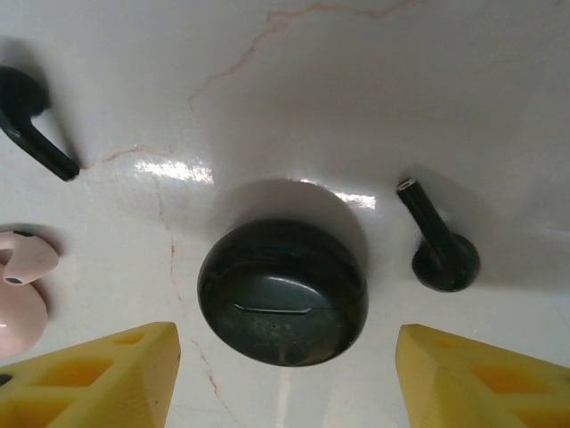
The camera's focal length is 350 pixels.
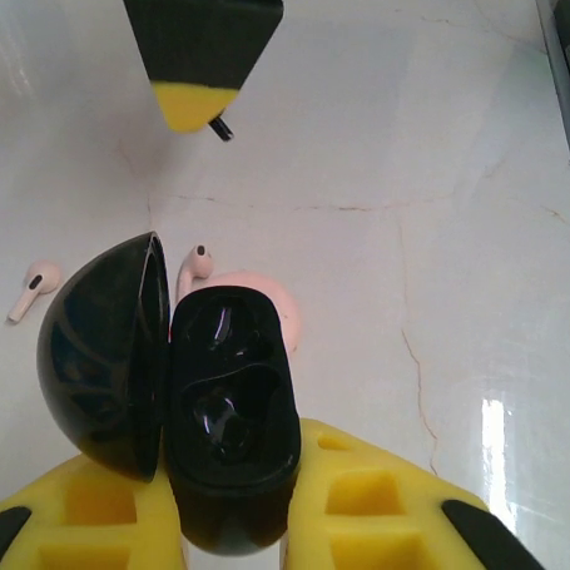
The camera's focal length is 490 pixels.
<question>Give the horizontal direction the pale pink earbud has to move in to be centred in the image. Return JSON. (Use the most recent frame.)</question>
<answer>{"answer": "right"}</answer>
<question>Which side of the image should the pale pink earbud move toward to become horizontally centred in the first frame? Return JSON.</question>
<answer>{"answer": "right"}</answer>
